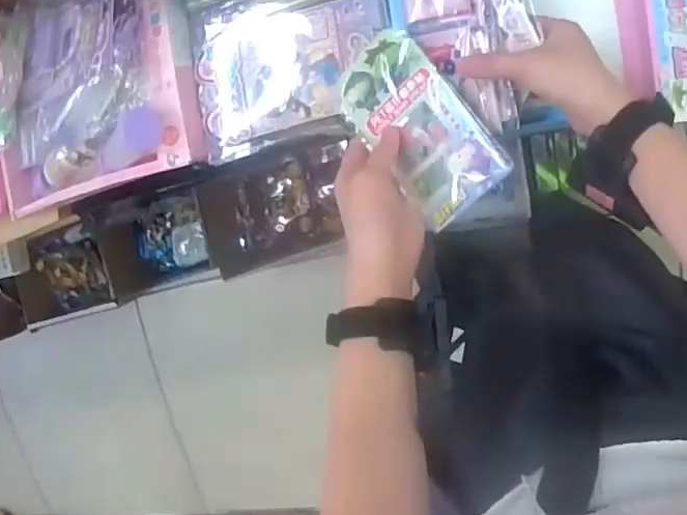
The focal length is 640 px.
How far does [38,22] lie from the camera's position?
48.8cm

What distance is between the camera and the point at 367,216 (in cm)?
42.8

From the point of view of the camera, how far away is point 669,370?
42.5cm

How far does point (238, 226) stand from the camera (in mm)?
1278

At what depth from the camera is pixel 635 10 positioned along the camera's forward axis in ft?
1.456

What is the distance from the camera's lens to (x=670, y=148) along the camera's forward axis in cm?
34.1

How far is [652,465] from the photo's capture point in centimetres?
33.0

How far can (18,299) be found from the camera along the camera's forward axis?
4.240 feet
